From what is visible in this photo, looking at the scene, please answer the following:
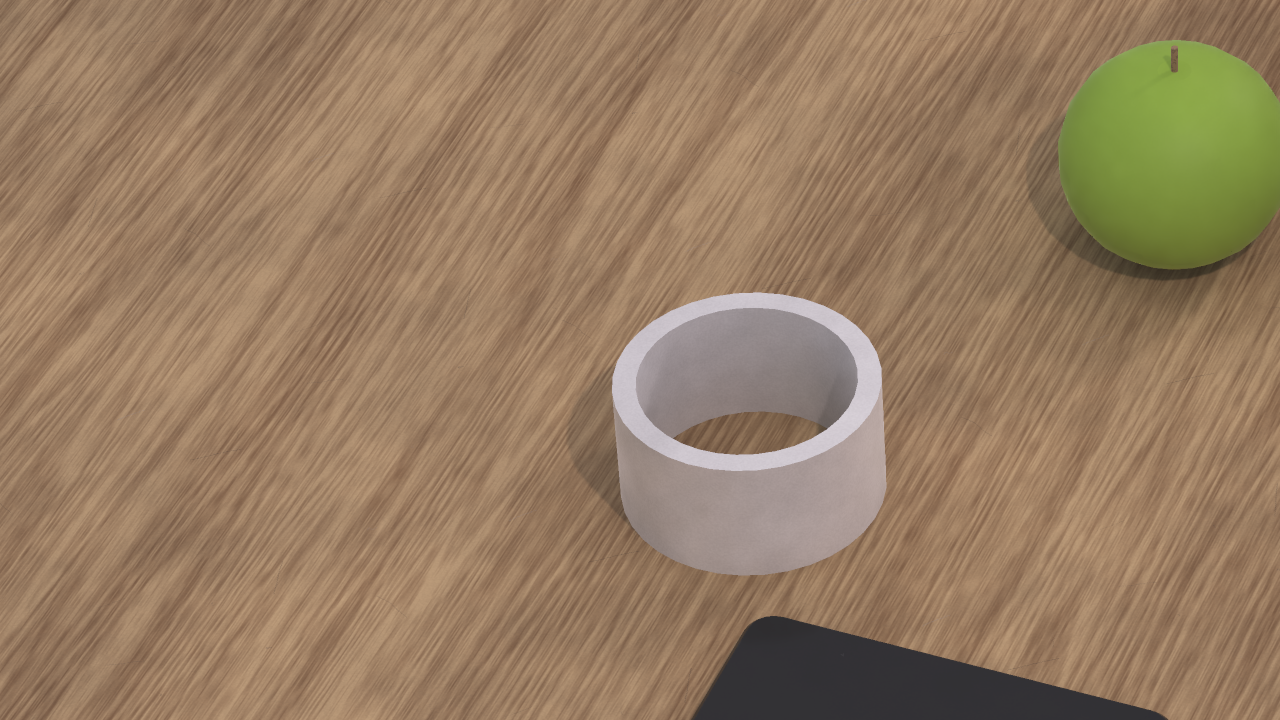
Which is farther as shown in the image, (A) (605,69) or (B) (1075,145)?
(A) (605,69)

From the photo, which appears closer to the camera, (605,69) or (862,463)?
(862,463)

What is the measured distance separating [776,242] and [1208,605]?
9.68 inches

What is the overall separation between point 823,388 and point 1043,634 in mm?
131

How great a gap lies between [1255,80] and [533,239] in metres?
0.270

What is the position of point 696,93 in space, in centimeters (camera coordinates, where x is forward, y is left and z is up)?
(218.6, -2.1, 10.0)

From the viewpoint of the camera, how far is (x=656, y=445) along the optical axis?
196.6cm

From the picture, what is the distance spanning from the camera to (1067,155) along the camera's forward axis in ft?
6.786

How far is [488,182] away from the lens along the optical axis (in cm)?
215.4

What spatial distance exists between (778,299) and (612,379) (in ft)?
0.226

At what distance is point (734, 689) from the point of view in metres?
1.932

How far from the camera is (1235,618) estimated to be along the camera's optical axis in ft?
6.413

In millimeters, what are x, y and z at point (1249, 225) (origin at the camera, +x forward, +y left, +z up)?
(2059, -215, 47)

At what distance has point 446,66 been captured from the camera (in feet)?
7.244

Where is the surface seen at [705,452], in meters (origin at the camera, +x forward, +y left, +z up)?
(1.962, -0.022, -0.031)

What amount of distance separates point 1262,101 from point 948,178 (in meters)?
0.136

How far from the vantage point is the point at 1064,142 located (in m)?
2.071

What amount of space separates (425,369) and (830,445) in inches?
7.23

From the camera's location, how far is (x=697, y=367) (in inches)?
79.88

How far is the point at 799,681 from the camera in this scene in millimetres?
1933
